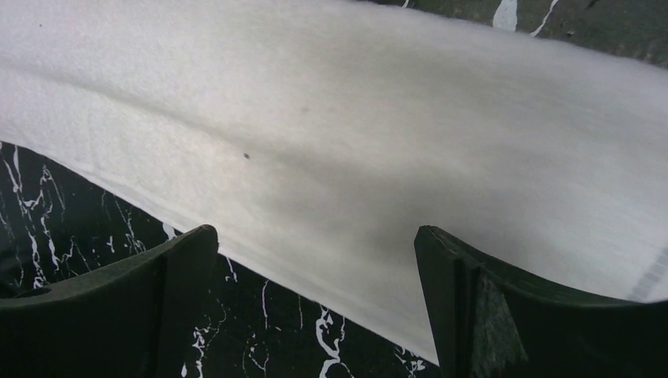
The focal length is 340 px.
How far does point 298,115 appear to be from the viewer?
0.585 ft

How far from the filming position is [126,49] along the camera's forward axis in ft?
0.709

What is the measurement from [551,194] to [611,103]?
0.039 meters

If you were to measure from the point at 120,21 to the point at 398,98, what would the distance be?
18.4 cm

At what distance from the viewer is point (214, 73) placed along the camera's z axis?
0.193 meters

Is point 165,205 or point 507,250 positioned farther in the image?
point 165,205

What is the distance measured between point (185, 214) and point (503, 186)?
0.650 ft

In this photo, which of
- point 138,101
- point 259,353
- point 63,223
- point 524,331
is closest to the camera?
point 524,331

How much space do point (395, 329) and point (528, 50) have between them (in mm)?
151

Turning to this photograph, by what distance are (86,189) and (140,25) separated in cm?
15.3

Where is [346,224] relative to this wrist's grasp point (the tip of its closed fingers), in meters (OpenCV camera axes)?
(0.015, 0.000, 0.036)

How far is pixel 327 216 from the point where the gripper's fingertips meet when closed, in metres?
0.040

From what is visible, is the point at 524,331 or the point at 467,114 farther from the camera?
the point at 467,114

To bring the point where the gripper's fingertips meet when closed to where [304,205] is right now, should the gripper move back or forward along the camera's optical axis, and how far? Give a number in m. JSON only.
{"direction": "forward", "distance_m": 0.044}

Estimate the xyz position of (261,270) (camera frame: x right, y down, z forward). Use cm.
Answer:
(-4.7, 5.1, 22.1)

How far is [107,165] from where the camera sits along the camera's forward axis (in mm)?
258

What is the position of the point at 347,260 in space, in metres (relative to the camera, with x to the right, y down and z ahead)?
(0.007, 0.038, 0.192)

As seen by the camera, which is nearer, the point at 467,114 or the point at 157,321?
the point at 157,321

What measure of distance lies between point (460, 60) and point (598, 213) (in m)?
0.083

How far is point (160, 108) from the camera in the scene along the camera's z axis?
218 millimetres

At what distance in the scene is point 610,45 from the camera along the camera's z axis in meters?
0.119

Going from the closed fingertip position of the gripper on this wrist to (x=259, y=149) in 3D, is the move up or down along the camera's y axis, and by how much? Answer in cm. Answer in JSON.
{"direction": "up", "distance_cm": 4.2}

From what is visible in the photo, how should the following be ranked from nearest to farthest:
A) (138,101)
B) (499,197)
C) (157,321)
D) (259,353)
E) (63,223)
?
1. (157,321)
2. (499,197)
3. (138,101)
4. (259,353)
5. (63,223)

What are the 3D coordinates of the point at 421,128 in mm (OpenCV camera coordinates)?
(39, -29, 155)

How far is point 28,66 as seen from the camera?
0.867 ft

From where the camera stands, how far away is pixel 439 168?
156 mm

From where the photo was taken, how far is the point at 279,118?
184 mm
